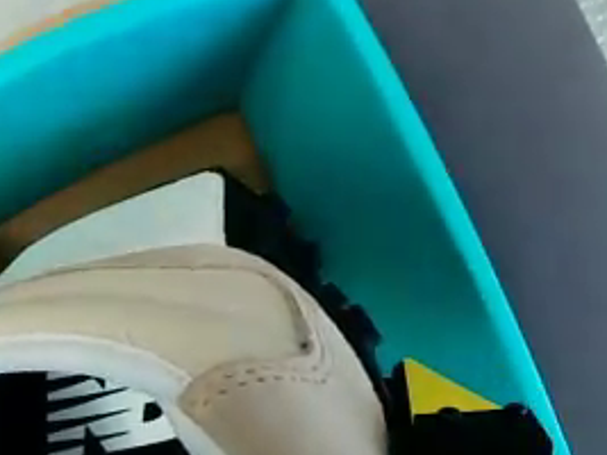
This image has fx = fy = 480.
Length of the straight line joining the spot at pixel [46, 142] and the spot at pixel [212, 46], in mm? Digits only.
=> 68
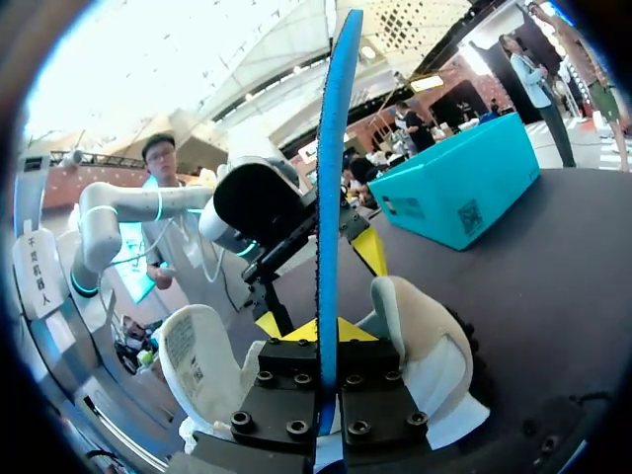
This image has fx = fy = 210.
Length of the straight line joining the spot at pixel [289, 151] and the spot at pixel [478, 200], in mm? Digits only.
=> 7575
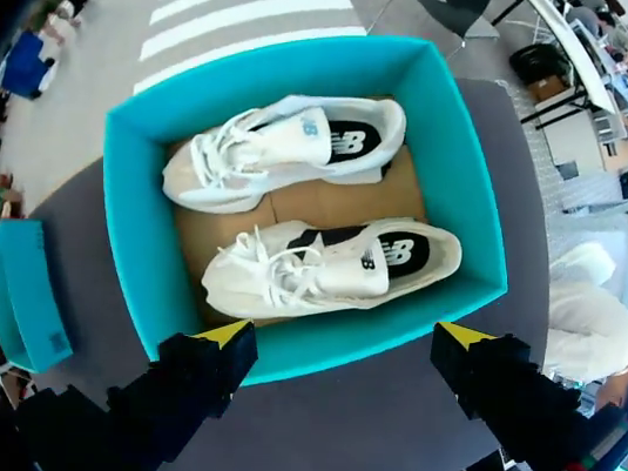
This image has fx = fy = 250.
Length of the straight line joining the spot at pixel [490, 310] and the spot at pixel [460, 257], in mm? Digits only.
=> 248
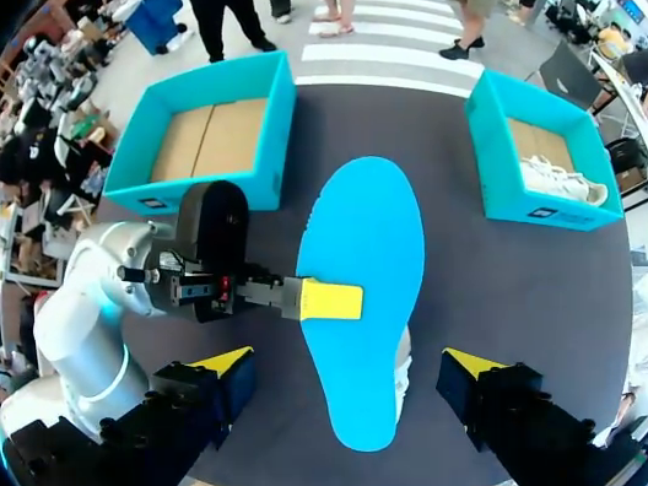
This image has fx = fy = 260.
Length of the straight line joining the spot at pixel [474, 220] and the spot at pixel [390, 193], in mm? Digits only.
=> 367
